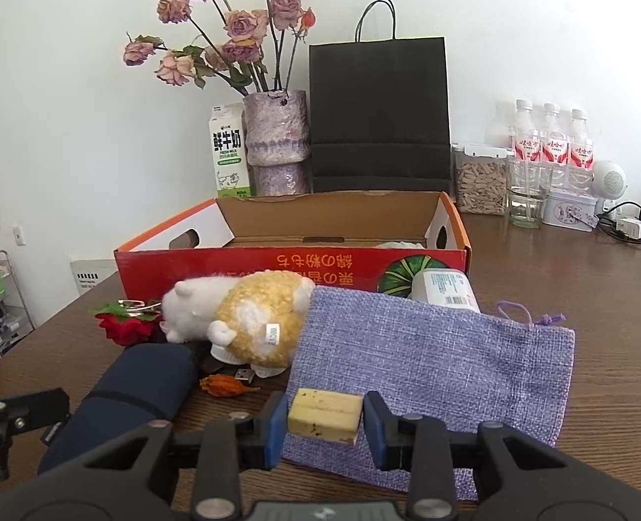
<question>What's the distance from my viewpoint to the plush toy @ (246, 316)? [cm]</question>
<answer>20.5</answer>
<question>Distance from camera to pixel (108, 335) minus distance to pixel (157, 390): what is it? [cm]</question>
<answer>6.9</answer>
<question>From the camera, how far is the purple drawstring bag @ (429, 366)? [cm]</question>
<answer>17.2</answer>
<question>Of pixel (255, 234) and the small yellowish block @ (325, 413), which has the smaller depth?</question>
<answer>small yellowish block @ (325, 413)</answer>
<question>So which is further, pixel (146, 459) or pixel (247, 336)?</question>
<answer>pixel (247, 336)</answer>
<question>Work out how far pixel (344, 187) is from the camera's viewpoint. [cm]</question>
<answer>69.7</answer>
